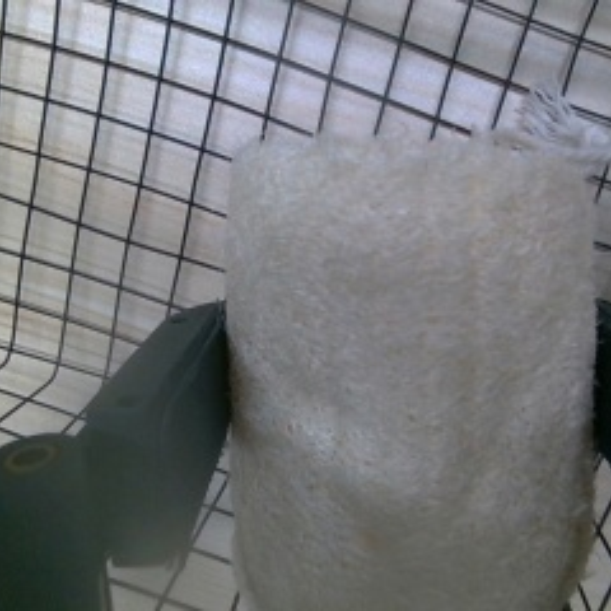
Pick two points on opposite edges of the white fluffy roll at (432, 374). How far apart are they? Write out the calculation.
Physical size ~ 5.5 cm
Opposite edges: (232, 374), (591, 374)
Size in pixels = 591 - 232 = 359 px
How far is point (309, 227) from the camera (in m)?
0.074
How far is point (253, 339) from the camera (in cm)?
8.2
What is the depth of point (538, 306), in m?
0.076
